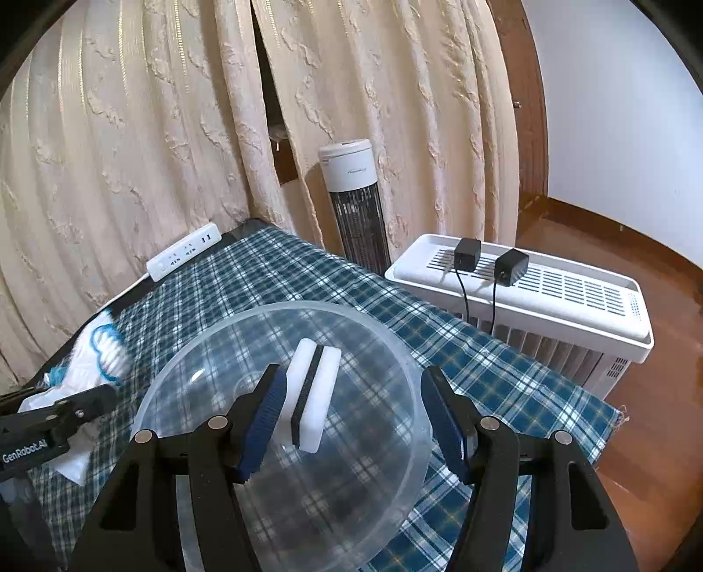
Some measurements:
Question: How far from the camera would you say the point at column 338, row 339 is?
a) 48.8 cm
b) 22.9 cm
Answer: b) 22.9 cm

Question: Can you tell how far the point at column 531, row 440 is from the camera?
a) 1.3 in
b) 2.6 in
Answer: b) 2.6 in

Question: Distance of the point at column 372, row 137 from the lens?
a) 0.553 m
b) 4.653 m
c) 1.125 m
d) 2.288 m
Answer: a) 0.553 m

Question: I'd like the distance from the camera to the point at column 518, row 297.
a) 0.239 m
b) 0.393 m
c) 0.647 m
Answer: b) 0.393 m

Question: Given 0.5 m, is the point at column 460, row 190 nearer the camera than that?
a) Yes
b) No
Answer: b) No

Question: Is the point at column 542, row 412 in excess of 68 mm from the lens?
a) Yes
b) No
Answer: a) Yes

